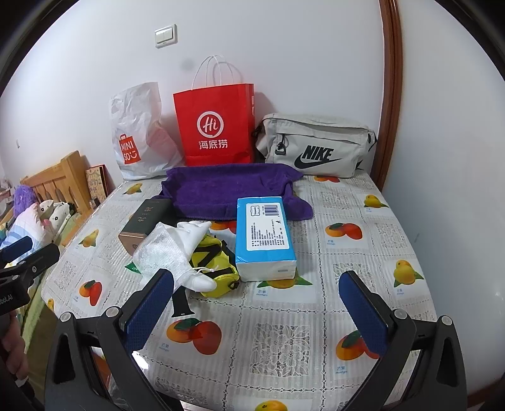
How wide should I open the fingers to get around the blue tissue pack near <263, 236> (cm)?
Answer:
The blue tissue pack near <263, 236>: about 9 cm.
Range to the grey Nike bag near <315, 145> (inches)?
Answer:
Maybe 21 in.
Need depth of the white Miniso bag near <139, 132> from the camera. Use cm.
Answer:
Its depth is about 48 cm.
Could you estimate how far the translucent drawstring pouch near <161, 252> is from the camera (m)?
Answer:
Around 0.27 m.
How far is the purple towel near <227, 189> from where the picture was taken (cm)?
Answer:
Looks like 52 cm.
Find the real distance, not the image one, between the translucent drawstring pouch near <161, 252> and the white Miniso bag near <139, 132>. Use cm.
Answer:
Around 43 cm, point to point.
